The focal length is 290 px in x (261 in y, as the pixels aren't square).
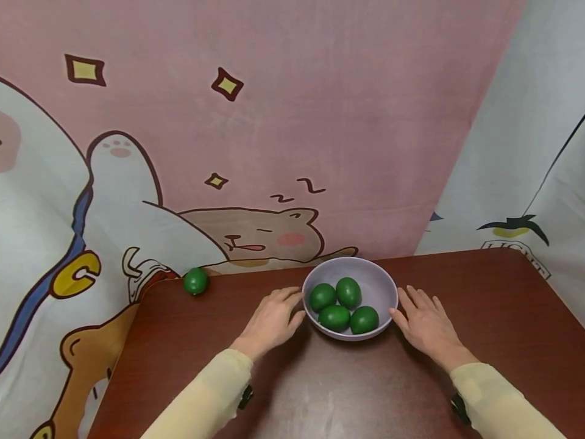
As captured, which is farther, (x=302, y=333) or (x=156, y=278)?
(x=156, y=278)

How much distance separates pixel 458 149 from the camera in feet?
1.528

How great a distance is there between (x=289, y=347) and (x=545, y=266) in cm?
63.6

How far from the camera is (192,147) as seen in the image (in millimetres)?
451

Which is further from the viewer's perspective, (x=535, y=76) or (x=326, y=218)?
(x=326, y=218)

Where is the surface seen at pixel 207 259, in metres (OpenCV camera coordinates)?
(-0.214, 0.112, 0.738)

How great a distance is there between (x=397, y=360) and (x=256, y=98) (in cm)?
59.3

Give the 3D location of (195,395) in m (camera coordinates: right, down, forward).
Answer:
(-0.128, 0.257, 0.383)

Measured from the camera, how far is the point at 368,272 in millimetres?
650

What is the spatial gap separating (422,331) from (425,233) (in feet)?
0.897

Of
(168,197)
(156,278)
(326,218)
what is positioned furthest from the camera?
(156,278)

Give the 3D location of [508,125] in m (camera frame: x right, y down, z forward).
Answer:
(0.337, -0.162, 0.432)

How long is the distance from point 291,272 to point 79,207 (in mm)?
512

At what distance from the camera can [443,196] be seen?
570 mm

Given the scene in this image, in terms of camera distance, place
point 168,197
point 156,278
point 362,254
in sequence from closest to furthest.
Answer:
point 168,197 < point 362,254 < point 156,278

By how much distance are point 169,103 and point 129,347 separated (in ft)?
1.968

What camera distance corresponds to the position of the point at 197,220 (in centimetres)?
60.7

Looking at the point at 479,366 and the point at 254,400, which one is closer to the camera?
the point at 479,366

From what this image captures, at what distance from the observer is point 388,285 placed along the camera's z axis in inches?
24.16

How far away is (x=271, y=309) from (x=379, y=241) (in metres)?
0.327

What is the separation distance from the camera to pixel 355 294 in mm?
657

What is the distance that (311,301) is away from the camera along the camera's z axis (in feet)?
2.111

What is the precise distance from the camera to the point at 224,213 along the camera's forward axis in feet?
1.935
